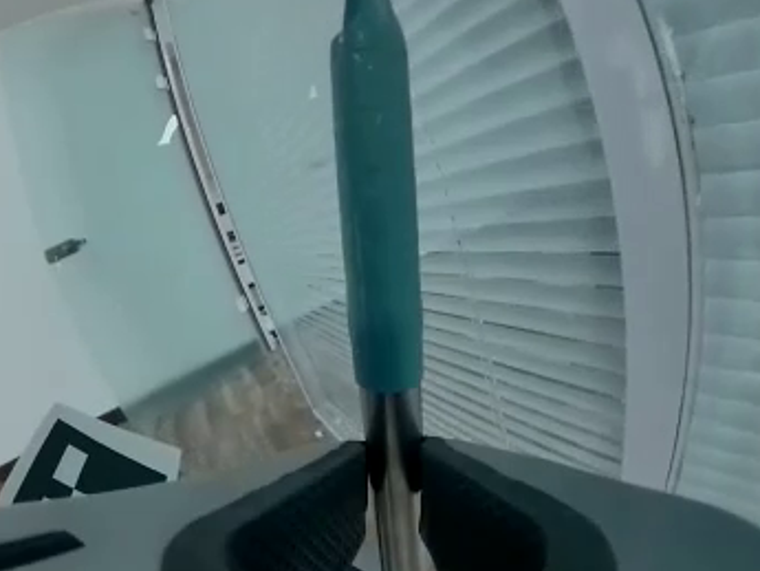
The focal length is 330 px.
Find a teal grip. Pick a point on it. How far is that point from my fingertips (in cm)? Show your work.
Where the fingertips would meet: at (378, 434), depth ~ 10.7 cm
Teal grip: at (368, 65), depth ~ 7.6 cm
Ahead = object depth - fingertip depth = 7.6 - 10.7 = -3.1 cm
Right of the fingertips ~ -0.1 cm
Down from the fingertips ~ -10.7 cm
Distance = sqrt(ahead**2 + right**2 + down**2) = sqrt((-3.1)**2 + (-0.1)**2 + (-10.7)**2) = 11.1 cm
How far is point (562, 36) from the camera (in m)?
0.146
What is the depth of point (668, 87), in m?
0.114
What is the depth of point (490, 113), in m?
0.205
